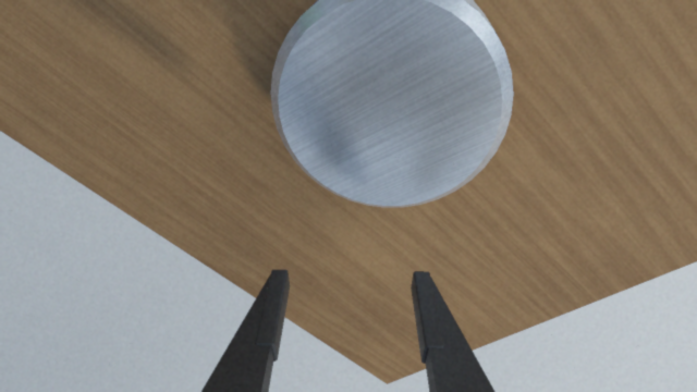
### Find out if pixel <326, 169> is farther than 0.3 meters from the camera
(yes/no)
No

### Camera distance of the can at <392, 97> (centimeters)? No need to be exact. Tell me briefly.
Relative to the camera, the can at <392, 97> sits at a depth of 13 centimeters.

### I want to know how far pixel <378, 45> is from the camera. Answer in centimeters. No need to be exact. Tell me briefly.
From the lens, pixel <378, 45> is about 12 centimeters away.

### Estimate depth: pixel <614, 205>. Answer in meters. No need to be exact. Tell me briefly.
Pixel <614, 205> has a depth from the camera of 0.18 meters.

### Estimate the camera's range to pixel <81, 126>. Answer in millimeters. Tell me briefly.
The camera sees pixel <81, 126> at a depth of 201 millimeters.

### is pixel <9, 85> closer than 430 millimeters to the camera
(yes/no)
Yes

